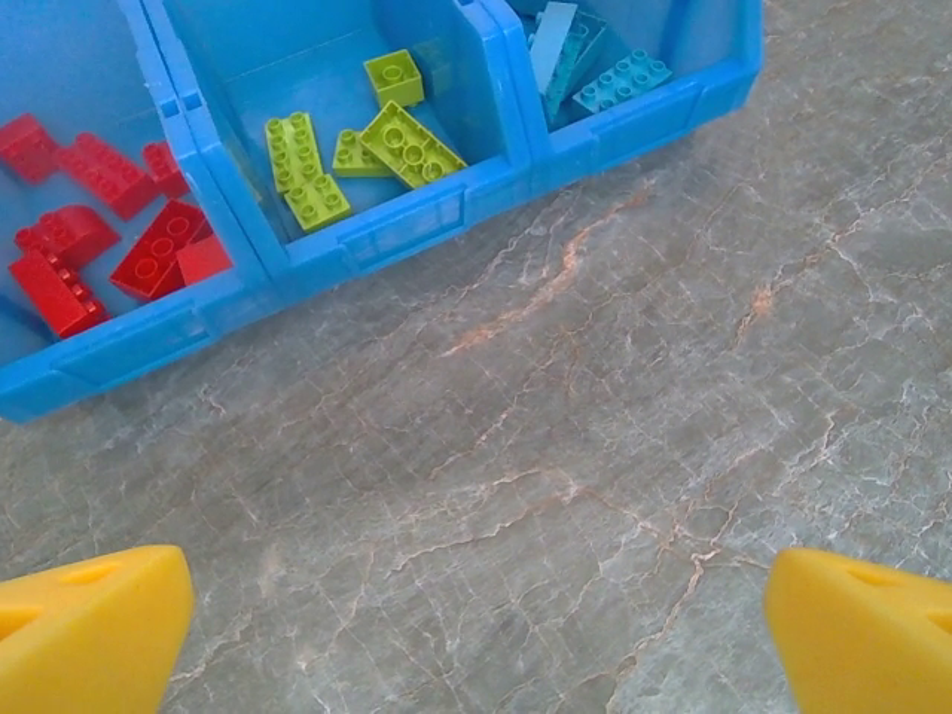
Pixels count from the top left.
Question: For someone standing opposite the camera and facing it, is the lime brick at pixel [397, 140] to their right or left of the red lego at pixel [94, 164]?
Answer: Left

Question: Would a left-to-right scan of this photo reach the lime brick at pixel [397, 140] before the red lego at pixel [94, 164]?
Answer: No

